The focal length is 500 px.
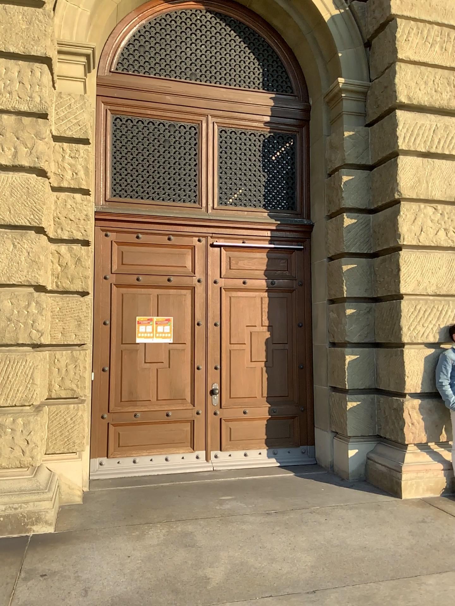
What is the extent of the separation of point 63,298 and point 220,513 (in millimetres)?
2462

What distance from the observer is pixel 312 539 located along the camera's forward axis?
3811 mm

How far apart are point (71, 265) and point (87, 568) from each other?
273 cm

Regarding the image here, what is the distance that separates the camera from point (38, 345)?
4473 millimetres

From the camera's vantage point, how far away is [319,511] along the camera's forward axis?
14.6 ft

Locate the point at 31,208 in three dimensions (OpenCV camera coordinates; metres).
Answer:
(-1.75, -0.79, 4.49)

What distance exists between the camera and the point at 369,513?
173 inches

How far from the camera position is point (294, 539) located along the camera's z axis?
3.82 meters

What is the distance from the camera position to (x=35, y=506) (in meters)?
4.01

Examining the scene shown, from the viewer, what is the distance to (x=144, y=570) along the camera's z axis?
331 centimetres

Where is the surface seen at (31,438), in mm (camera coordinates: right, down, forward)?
(-1692, 1225, 4348)

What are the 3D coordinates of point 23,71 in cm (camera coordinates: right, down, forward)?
(-183, -203, 453)

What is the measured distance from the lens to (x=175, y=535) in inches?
154

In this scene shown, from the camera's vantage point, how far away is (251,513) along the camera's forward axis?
173 inches
